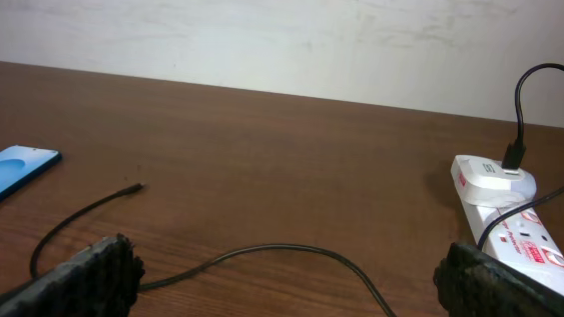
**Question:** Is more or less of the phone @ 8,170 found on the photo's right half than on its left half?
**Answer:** less

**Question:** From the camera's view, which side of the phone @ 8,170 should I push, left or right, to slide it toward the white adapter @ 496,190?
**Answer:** left

